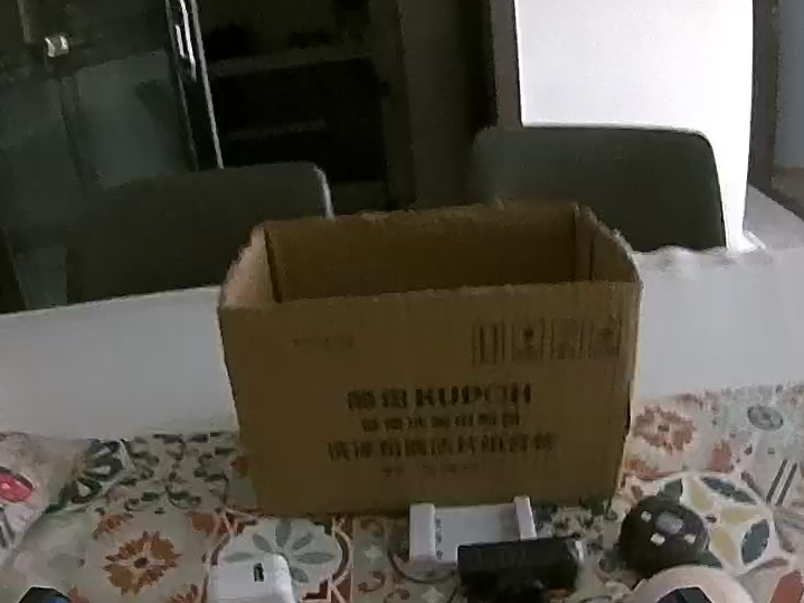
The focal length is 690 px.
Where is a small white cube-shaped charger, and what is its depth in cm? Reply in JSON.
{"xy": [257, 590], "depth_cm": 33.9}
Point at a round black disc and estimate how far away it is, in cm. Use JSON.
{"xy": [665, 534], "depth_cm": 35.7}
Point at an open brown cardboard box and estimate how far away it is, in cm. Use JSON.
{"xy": [434, 355], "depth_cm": 36.3}
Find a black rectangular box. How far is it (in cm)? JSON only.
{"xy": [518, 562], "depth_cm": 35.5}
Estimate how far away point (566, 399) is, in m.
0.373
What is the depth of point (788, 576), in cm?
34.4
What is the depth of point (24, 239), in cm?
174.1
